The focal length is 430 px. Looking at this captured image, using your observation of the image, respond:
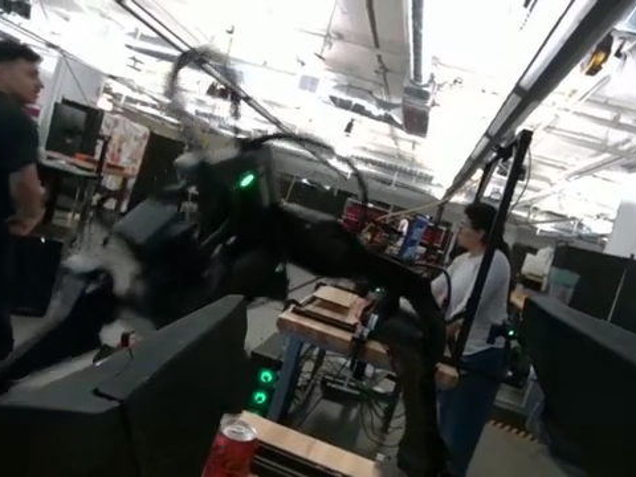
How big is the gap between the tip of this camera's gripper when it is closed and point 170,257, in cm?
21.9

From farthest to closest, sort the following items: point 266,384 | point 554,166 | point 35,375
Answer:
1. point 554,166
2. point 266,384
3. point 35,375

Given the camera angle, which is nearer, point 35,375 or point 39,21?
point 35,375

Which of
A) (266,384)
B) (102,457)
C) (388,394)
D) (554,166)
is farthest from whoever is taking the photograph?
(554,166)

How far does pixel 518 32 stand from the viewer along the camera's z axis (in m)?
2.879

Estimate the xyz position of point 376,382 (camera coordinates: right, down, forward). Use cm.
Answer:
(43.4, 104.8, 309.2)

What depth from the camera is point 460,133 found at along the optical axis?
4963 millimetres

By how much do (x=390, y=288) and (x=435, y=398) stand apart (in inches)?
9.09

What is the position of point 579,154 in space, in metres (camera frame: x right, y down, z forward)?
(2.876, -0.926, 4.490)

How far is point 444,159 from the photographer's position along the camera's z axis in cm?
504.2

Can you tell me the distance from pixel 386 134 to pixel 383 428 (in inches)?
137.27

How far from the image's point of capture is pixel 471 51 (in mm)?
3416

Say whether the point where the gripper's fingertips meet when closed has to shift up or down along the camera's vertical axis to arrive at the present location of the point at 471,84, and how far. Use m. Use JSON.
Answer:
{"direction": "up", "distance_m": 1.469}

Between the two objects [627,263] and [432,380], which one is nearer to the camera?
[432,380]

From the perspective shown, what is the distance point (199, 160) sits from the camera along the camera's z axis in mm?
334

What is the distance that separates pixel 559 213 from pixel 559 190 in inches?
10.72

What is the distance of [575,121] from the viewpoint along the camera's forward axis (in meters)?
4.133

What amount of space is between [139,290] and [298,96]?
528.4cm

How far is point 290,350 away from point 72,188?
3201 mm

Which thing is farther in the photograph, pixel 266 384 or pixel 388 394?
pixel 388 394

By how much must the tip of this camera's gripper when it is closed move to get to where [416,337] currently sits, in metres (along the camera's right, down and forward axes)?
(0.111, 0.109, 0.443)

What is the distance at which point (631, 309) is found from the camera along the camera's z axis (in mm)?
3412

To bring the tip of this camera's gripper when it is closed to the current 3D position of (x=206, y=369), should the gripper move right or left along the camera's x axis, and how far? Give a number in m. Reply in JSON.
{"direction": "left", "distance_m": 0.040}

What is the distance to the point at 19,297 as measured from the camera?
10.570 ft

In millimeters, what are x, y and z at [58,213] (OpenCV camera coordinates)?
(-2339, -222, 4052)

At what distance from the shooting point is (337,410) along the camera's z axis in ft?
9.424

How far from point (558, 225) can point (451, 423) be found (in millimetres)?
3675
